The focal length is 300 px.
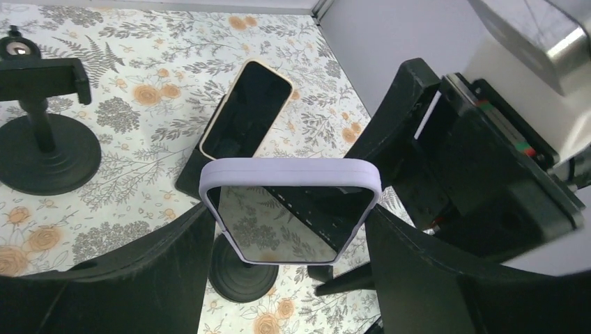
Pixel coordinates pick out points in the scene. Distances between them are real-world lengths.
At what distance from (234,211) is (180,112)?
1.408 feet

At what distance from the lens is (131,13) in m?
0.533

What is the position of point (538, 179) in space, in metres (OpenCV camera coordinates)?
(0.089, 0.004, 0.109)

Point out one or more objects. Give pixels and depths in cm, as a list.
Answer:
- cream-cased phone [246, 112]: 40.8 cm
- empty black phone stand [42, 149]: 36.0 cm
- lavender-cased phone [289, 177]: 11.1 cm

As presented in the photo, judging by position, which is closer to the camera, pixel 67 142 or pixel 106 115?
pixel 67 142

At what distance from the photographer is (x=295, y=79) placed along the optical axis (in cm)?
68.7

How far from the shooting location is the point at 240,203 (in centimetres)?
12.4

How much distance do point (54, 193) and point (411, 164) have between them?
0.415 metres

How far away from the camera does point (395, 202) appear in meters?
0.696

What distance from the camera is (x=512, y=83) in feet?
0.407

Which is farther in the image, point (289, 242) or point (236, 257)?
point (236, 257)

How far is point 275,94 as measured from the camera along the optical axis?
0.404 meters

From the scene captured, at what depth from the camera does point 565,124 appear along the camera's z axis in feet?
0.375

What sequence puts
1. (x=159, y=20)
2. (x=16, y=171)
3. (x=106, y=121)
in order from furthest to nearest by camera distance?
(x=159, y=20) → (x=106, y=121) → (x=16, y=171)

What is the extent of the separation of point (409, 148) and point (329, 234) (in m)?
0.074

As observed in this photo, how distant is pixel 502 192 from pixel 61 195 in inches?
18.11

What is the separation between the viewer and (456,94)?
14.3 cm

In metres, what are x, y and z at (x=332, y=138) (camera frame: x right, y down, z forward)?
(0.080, -0.070, 0.674)
